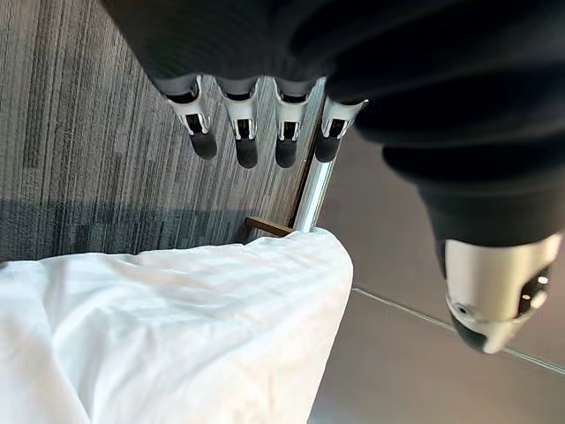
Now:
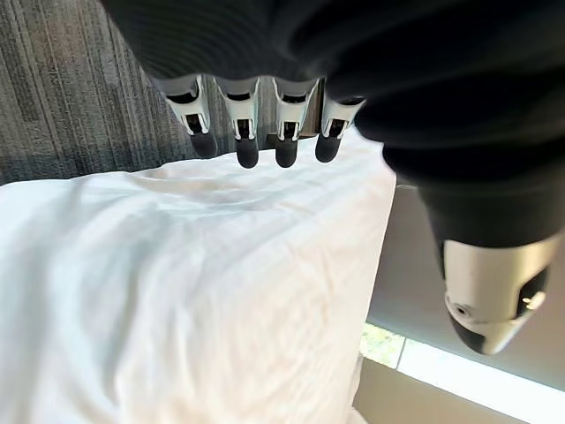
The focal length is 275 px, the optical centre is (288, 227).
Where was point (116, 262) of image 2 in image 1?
[76, 366]
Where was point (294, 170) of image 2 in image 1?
[261, 275]
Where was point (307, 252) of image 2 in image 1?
[254, 369]
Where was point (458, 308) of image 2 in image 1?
on the gripper
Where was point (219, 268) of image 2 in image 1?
[169, 384]
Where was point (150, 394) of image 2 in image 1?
out of view
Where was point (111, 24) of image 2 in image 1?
[138, 107]
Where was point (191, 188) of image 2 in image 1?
[164, 282]
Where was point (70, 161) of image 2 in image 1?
[51, 209]
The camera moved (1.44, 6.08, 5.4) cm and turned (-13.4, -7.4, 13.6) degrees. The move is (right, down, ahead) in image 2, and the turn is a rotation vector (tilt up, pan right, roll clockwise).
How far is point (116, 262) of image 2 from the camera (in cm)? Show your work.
Same point in image 1: (76, 366)
Lens distortion: small
Corrected for the turn = (76, 366) rotated by (13.4, 7.4, -13.6) degrees = (168, 320)
Shift in y = 320 - 262 = 58 px
Pixels from centre = 320 - 227 = 93 px
Depth = (focal length × move down - pixels from centre × move ahead) / shift = (275 × 6.08 - 93 × 5.4) / 58 = (1672 - 502.2) / 58 = 1169.8 / 58 = 20.2 cm
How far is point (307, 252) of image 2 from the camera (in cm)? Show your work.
Same point in image 1: (254, 369)
Lens distortion: small
Corrected for the turn = (254, 369) rotated by (13.4, 7.4, -13.6) degrees = (315, 295)
Shift in y = 295 - 252 = 43 px
Pixels from centre = 295 - 227 = 68 px
Depth = (focal length × move down - pixels from centre × move ahead) / shift = (275 × 6.08 - 68 × 5.4) / 43 = (1672 - 367.2) / 43 = 1304.8 / 43 = 30.3 cm
